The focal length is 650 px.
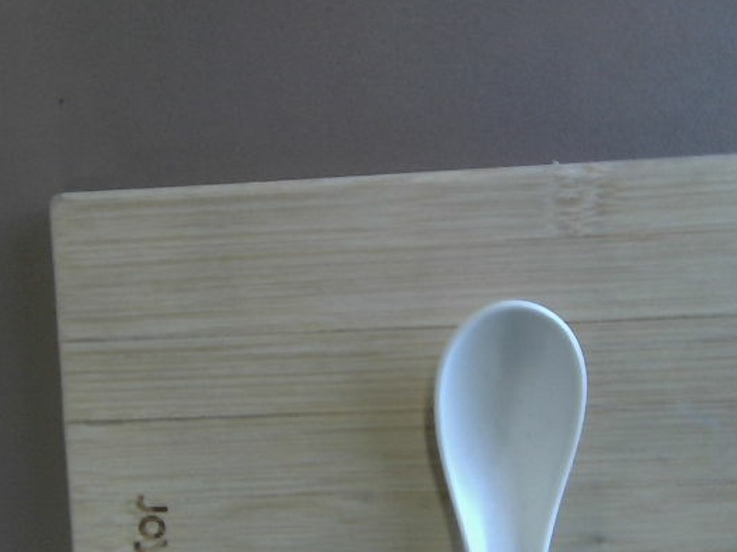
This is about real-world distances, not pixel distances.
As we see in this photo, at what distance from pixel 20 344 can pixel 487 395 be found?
13.9 cm

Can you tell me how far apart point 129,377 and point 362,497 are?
0.07 metres

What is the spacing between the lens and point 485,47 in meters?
0.19

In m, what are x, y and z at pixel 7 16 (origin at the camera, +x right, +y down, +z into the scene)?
(-0.107, -0.077, 0.189)

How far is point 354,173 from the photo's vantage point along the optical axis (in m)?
0.19

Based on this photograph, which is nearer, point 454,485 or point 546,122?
point 454,485

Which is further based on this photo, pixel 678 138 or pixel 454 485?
pixel 678 138

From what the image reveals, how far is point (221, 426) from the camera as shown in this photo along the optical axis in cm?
17.7

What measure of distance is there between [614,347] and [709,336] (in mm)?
25

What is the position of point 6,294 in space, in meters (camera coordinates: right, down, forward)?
(-0.110, 0.006, 0.193)

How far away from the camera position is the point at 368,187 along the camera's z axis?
174 mm

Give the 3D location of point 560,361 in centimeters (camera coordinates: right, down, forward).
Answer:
(4.8, 2.1, 16.4)

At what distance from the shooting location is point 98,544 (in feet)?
0.59

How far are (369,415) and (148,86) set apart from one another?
115 mm

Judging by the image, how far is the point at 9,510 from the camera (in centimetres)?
19.7

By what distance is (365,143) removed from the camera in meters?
0.19

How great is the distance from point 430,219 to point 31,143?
0.397ft

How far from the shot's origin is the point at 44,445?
19.5 cm

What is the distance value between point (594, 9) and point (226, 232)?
4.77 inches

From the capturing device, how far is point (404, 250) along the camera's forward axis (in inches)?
6.85
